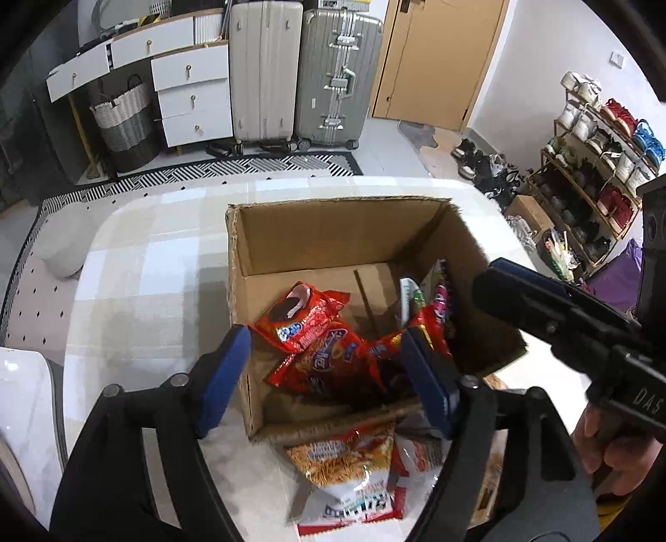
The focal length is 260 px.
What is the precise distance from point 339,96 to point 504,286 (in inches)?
47.21

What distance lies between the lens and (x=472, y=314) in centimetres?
19.5

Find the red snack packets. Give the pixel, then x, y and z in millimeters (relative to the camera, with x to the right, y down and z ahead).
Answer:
[308,334], at (-13, 56, 191)

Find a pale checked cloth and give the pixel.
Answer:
(167, 267)

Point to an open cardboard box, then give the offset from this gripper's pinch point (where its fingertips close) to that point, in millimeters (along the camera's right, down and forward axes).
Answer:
(333, 234), offset (7, -59, 94)

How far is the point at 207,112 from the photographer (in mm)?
950

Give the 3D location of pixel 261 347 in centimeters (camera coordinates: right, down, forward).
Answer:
(-5.7, 7.7, 21.6)

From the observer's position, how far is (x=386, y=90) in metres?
1.47

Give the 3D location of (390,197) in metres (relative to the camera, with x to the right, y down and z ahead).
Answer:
(0.054, -0.054, 0.205)

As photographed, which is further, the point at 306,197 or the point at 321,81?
the point at 321,81

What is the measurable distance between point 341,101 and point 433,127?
1115 millimetres

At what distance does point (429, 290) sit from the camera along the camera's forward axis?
0.23 metres

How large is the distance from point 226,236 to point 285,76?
97.4cm

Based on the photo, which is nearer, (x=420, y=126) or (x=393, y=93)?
(x=393, y=93)

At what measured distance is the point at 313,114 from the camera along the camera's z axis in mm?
1074

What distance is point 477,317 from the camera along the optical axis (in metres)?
0.19

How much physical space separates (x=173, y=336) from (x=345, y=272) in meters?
0.19

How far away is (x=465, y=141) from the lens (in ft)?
4.76

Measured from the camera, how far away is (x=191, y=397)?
63 mm

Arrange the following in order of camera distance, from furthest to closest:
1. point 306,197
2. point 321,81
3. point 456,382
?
1. point 321,81
2. point 306,197
3. point 456,382
